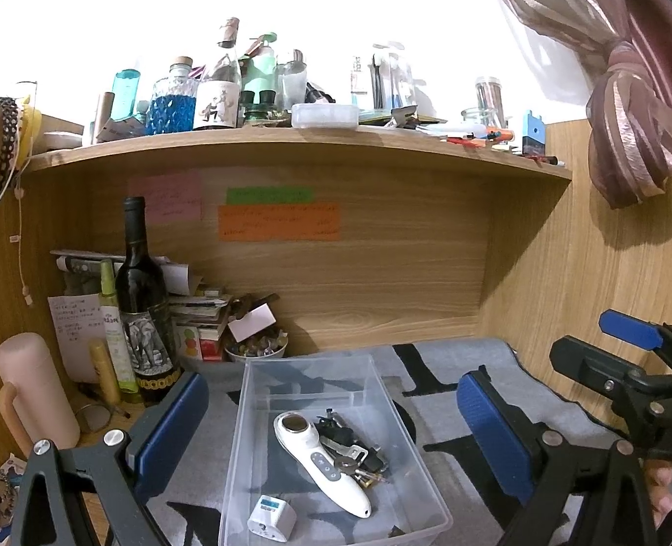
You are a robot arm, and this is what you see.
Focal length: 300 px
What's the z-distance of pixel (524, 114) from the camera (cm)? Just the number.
36.9
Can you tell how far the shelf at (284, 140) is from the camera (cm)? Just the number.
26.9
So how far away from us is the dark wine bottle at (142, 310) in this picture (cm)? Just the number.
30.1
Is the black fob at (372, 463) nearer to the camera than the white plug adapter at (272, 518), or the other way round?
white plug adapter
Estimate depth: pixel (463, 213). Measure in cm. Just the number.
55.0
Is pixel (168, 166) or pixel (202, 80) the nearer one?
pixel (202, 80)
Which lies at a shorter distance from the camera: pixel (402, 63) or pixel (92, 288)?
pixel (92, 288)
